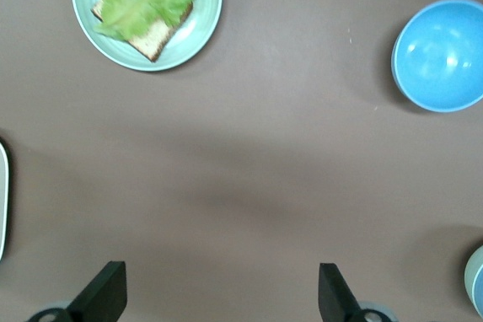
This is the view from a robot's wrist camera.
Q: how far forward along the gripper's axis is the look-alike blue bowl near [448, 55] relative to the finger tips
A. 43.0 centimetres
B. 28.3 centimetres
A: B. 28.3 centimetres
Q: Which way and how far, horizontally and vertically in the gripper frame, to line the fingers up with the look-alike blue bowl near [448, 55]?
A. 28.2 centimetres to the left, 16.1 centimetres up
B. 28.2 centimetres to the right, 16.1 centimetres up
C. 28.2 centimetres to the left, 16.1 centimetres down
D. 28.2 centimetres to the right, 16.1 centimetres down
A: B. 28.2 centimetres to the right, 16.1 centimetres up
